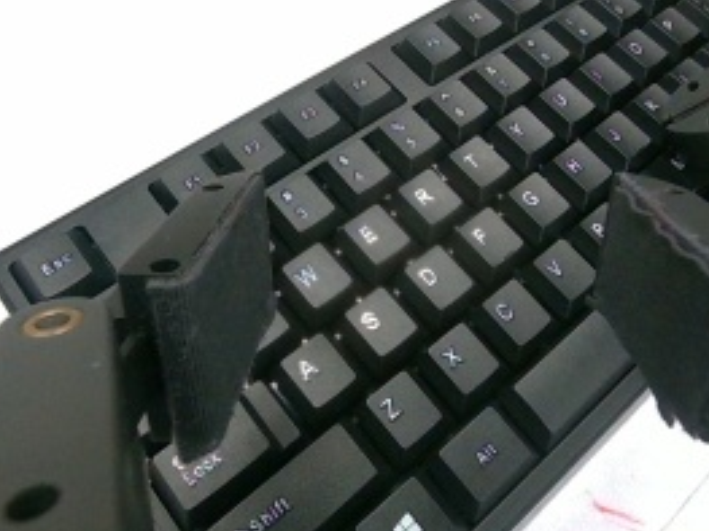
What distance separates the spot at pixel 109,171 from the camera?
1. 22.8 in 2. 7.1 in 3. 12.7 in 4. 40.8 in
2.

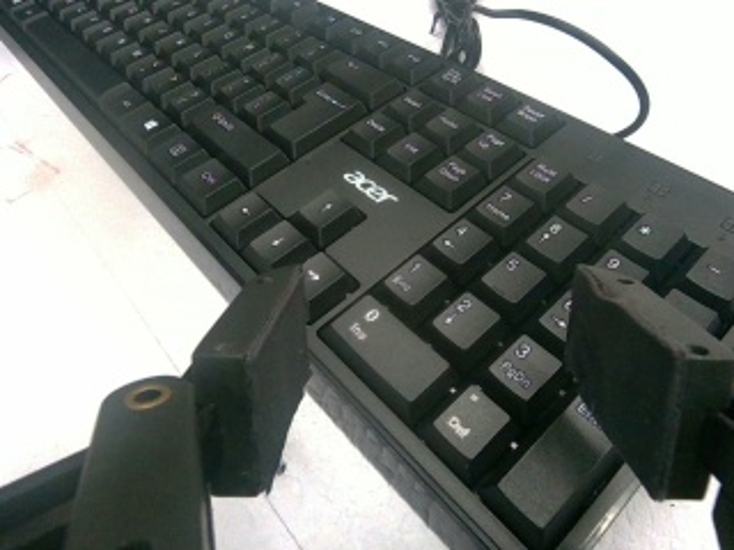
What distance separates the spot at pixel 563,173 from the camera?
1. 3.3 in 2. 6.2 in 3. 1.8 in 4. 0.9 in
2.

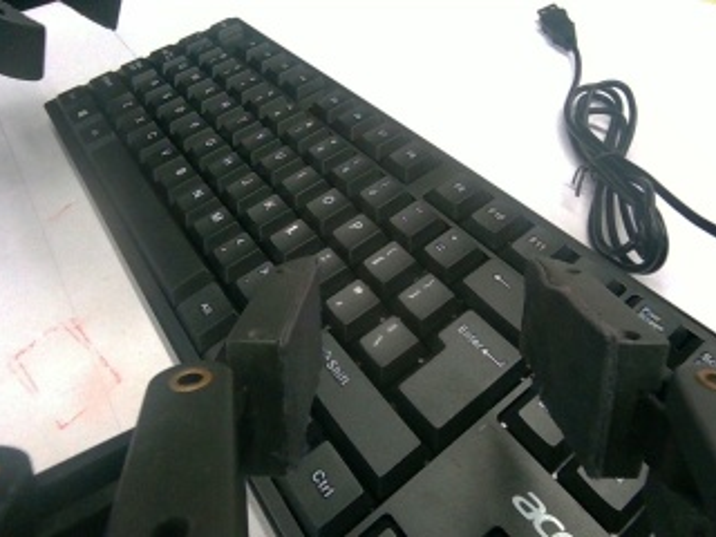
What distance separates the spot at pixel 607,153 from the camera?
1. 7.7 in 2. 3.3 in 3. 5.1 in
1.

